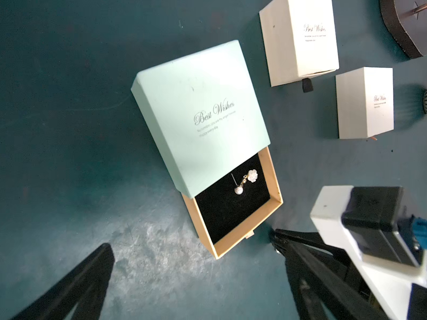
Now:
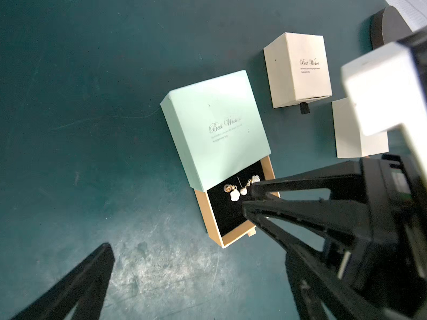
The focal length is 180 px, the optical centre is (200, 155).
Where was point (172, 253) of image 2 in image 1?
[158, 266]
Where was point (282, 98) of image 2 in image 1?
[282, 74]
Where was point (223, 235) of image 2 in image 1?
[216, 243]
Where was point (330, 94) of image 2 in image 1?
[336, 67]
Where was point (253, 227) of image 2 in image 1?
[250, 230]
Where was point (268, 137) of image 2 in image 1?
[267, 124]
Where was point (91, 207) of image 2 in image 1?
[50, 227]
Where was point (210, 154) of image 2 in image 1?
[197, 153]
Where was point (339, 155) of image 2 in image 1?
[342, 137]
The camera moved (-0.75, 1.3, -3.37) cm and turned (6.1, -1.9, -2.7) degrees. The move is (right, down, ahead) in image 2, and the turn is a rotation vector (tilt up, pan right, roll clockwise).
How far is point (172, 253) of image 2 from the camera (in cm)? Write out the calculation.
In image 1: (158, 266)
Lens distortion: small, but non-square pixels can throw off triangulation
Depth by eye ≈ 18.4 cm
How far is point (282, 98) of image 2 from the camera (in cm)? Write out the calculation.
In image 1: (282, 74)
Lens distortion: small, but non-square pixels can throw off triangulation
Depth by eye ≈ 23.6 cm
